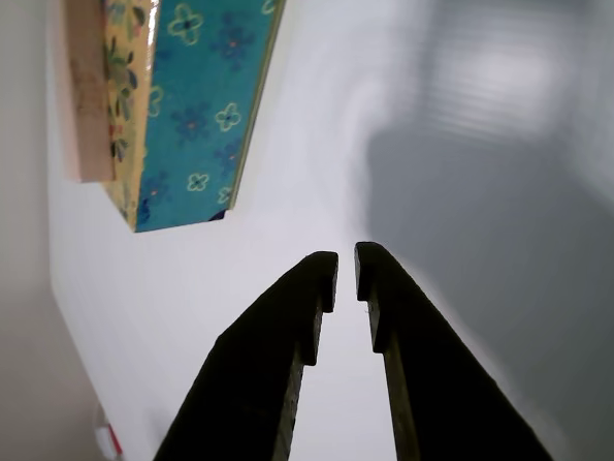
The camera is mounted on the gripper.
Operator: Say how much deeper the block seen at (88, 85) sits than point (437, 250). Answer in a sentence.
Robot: The camera's distance to the block seen at (88, 85) is greater than its distance to point (437, 250) by 2.7 centimetres.
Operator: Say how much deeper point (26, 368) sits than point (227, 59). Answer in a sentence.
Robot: The camera's distance to point (26, 368) is greater than its distance to point (227, 59) by 48.0 centimetres.
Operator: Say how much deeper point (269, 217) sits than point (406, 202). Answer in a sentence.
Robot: The camera's distance to point (269, 217) is greater than its distance to point (406, 202) by 6.3 centimetres.
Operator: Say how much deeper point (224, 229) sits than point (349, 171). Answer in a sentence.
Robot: The camera's distance to point (224, 229) is greater than its distance to point (349, 171) by 7.5 centimetres.
